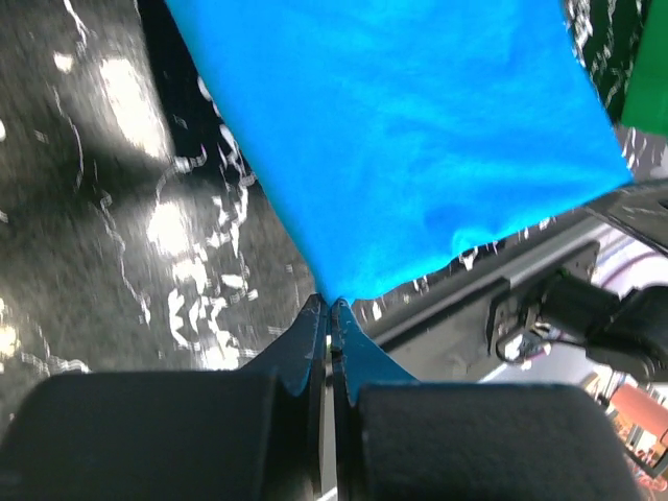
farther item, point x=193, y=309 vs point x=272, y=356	point x=193, y=309
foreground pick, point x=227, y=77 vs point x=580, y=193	point x=227, y=77
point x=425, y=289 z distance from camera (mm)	337
